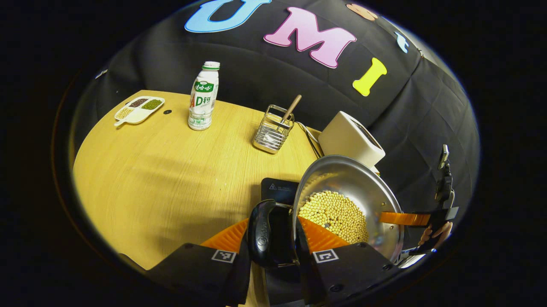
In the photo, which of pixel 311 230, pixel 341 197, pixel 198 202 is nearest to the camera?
pixel 311 230

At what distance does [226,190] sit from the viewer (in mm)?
240

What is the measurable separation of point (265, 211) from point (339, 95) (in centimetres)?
70.6

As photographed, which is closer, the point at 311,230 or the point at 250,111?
the point at 311,230

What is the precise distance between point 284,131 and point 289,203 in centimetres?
19.8

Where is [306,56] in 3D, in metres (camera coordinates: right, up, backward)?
(0.138, 0.474, -0.416)

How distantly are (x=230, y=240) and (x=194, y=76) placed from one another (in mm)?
618

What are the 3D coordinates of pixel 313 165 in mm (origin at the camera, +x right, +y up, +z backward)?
(55, -14, -180)

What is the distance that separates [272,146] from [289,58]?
439 mm

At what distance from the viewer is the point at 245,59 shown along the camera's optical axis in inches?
15.88

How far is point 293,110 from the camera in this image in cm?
61.6

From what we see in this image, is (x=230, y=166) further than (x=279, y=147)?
No

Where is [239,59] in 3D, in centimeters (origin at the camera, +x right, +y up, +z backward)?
(-13.1, 43.3, -39.7)

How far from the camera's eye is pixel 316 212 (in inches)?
8.03

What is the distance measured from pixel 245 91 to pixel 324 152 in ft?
1.382

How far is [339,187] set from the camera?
0.253m

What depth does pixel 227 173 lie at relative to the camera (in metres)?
0.269

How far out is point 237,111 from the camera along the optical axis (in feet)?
1.504

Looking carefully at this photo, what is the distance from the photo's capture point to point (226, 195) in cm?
23.2

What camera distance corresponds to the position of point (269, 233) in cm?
9.6

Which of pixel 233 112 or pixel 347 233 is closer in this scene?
pixel 347 233

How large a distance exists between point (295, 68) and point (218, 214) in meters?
0.620

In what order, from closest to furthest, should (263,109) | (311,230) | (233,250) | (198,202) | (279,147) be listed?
(233,250) → (311,230) → (198,202) → (279,147) → (263,109)
